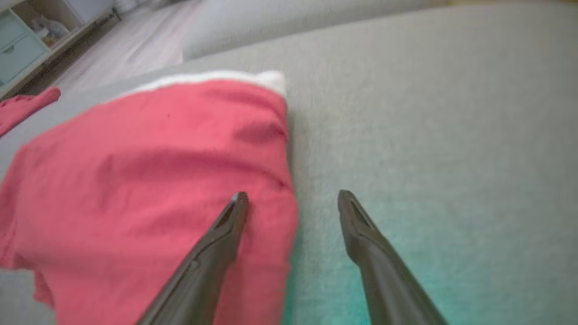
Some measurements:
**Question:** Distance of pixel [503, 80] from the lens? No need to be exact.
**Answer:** From where the picture was taken, pixel [503, 80] is about 0.16 m away.

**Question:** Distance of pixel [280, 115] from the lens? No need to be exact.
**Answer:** From where the picture was taken, pixel [280, 115] is about 0.14 m away.

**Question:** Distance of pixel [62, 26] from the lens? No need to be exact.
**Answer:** From where the picture was taken, pixel [62, 26] is about 1.85 m away.

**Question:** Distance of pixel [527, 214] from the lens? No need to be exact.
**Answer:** From where the picture was taken, pixel [527, 214] is about 0.11 m away.

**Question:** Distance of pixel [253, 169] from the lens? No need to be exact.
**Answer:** From where the picture was taken, pixel [253, 169] is about 0.11 m away.

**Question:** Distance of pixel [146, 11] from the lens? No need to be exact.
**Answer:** From where the picture was taken, pixel [146, 11] is about 2.20 m away.

